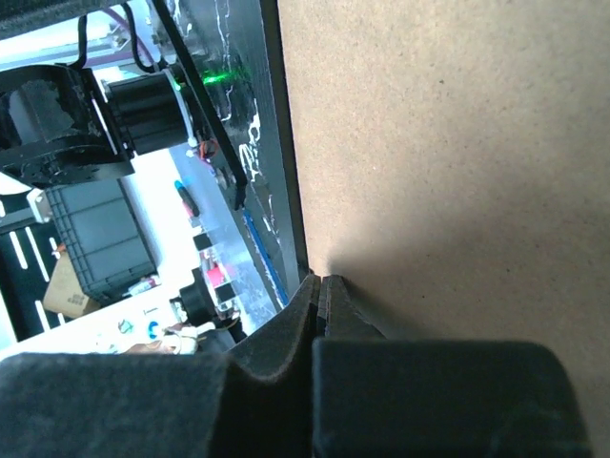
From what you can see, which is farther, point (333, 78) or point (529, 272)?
point (333, 78)

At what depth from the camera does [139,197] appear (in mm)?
2232

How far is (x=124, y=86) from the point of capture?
34.5cm

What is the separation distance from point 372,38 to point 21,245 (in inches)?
119.55

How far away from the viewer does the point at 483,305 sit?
0.259ft

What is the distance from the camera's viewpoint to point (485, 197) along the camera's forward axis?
0.068 meters

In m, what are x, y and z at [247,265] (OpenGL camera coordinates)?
(-0.063, -0.041, -0.472)

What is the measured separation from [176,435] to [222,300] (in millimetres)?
775

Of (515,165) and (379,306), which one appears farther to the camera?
(379,306)

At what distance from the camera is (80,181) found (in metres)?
0.344

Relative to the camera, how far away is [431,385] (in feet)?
0.100

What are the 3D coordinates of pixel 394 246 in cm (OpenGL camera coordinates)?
(2.3, -0.5, -10.6)

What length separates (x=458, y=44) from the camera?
2.42 inches

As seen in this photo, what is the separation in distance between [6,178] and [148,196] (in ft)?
6.612

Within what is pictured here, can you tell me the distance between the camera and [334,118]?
0.364ft

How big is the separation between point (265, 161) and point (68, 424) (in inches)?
8.74

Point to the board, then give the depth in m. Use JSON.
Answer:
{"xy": [512, 190], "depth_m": 0.061}

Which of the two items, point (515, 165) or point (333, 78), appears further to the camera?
point (333, 78)
